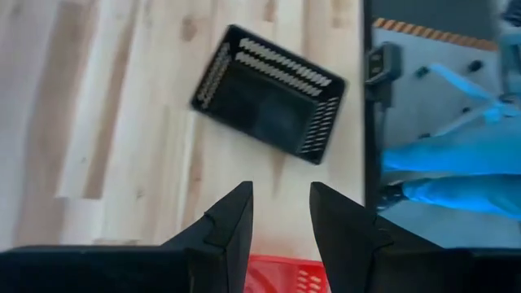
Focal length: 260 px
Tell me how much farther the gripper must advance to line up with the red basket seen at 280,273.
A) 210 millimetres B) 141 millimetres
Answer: B
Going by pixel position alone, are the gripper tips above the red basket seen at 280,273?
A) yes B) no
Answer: A
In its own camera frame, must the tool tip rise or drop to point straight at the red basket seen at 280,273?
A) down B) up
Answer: A
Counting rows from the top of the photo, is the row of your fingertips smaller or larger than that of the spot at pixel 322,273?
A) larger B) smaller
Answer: B
